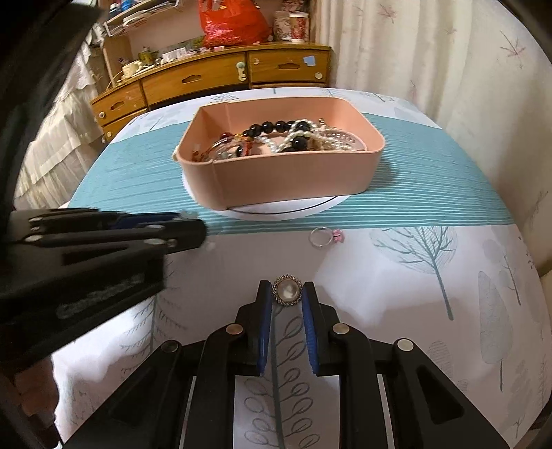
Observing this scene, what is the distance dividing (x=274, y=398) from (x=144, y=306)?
0.107 m

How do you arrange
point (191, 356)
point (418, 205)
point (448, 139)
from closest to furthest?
point (191, 356)
point (418, 205)
point (448, 139)

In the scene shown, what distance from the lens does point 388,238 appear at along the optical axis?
0.501 ft

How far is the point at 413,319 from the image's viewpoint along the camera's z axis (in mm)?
116

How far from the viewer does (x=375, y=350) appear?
6.7cm

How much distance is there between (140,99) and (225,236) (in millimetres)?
1072

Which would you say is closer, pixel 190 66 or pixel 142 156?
pixel 142 156

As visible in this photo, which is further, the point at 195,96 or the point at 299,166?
the point at 195,96

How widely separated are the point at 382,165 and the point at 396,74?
0.447m

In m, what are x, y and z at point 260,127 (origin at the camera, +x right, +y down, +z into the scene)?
(-0.026, -0.122, 0.215)

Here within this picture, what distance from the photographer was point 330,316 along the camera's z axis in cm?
8.8

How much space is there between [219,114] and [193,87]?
0.802 m

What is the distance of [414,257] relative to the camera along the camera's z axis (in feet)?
0.468

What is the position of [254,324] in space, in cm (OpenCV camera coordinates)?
(-1.2, 3.5, 8.0)

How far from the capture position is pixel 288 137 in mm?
168

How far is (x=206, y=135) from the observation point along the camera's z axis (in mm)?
217

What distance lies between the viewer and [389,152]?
0.222 meters

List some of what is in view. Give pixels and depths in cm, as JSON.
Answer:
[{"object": "wooden drawer cabinet", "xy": [206, 78], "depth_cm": 69.6}, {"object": "round pearl brooch", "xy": [287, 291], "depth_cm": 12.8}, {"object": "pink stone", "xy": [324, 236], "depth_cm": 15.5}]
